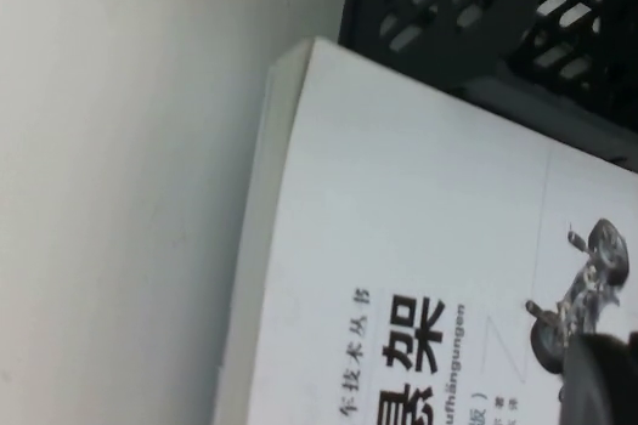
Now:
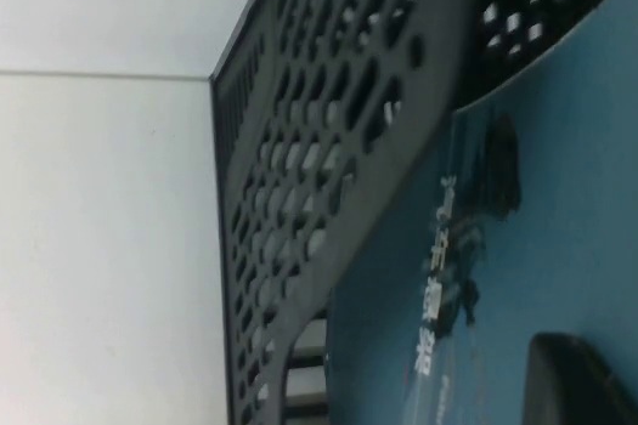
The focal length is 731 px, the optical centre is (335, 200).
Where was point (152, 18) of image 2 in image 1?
out of view
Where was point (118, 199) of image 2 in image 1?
out of view
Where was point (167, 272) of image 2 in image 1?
out of view
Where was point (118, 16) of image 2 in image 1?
out of view
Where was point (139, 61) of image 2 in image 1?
out of view
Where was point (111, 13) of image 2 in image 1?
out of view
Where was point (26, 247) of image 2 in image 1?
out of view
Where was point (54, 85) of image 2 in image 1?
out of view
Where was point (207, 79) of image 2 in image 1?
out of view
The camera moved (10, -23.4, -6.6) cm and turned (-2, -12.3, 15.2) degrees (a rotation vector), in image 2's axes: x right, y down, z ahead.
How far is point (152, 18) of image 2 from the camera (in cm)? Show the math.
In image 1: out of view, so can't triangulate
Estimated depth ≈ 35.7 cm
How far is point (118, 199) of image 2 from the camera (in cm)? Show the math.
In image 1: out of view, so can't triangulate
Estimated depth ≈ 41.2 cm
